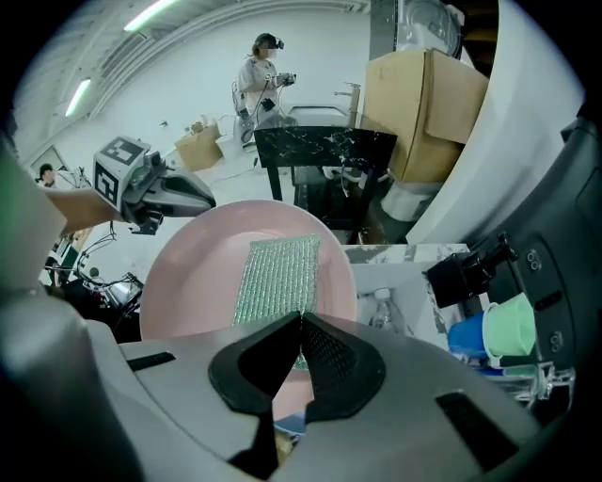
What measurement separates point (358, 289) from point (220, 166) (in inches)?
108.15

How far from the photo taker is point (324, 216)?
0.84 metres

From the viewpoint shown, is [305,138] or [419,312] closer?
[419,312]

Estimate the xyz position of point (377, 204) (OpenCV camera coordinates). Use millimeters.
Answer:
(570, -273, 967)

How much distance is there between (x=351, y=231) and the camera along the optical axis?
866 millimetres

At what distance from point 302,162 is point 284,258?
47.2 cm

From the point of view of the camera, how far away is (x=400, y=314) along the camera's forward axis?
0.791 feet

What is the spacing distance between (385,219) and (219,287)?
3.330 feet

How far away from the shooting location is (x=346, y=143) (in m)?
0.43

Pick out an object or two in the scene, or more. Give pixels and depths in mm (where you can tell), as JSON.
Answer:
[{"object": "person", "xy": [259, 71]}, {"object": "scrubber", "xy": [277, 268], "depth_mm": 141}, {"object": "plate", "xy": [193, 278], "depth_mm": 169}]

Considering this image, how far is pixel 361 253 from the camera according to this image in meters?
0.18

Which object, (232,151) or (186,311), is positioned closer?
(186,311)

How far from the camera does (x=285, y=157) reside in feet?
1.57

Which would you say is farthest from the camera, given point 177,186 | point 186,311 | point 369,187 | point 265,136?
point 369,187

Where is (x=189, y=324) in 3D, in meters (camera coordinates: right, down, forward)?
(-0.145, 0.108, 0.141)

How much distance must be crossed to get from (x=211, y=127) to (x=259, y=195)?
72.55 inches

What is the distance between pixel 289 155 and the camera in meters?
0.47

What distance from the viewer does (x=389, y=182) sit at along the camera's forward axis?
1.10 metres
